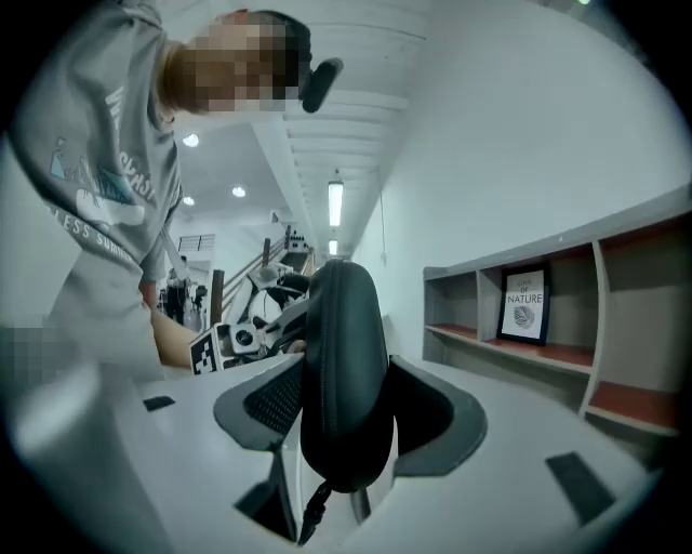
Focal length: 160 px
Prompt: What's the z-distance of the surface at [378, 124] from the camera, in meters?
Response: 1.31 meters

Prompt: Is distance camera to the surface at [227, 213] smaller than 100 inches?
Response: No

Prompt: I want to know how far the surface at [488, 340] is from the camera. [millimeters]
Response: 364 millimeters

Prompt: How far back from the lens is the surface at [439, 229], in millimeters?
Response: 787 millimeters

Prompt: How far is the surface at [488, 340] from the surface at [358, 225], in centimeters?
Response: 342 centimeters

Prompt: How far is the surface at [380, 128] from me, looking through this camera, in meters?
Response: 1.35 meters

